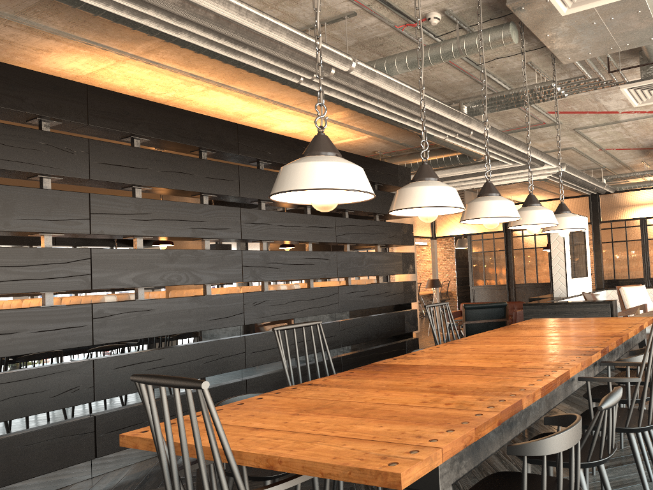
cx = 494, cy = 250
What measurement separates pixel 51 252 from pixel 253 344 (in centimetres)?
174

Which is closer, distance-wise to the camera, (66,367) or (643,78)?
(66,367)

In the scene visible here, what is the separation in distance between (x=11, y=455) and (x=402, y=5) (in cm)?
374

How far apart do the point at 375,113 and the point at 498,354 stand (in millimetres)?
2939

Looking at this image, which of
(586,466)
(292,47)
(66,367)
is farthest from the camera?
(66,367)

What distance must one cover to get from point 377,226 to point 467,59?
269 centimetres

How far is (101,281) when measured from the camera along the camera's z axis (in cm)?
374

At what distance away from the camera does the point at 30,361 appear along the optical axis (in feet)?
11.1

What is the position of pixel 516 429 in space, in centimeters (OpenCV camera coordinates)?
(8, 67, 199)

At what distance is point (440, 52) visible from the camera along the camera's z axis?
3.86 m

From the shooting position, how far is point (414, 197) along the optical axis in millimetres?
2329

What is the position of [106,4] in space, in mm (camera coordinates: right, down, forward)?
(-1981, -1254, 2703)

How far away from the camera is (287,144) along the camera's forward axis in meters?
5.36

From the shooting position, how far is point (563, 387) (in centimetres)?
249

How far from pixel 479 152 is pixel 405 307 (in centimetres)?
225

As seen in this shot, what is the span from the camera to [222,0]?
275 cm

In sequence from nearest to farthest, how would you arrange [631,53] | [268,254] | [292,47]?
[292,47] < [631,53] < [268,254]

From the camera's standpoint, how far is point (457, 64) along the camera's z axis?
4.66 meters

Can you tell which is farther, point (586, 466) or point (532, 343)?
point (532, 343)

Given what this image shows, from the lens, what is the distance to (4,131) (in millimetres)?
3308

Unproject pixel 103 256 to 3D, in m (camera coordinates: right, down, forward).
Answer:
(-2.78, 0.04, 3.77)

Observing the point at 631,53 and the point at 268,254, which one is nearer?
the point at 631,53

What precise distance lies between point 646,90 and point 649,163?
559 cm
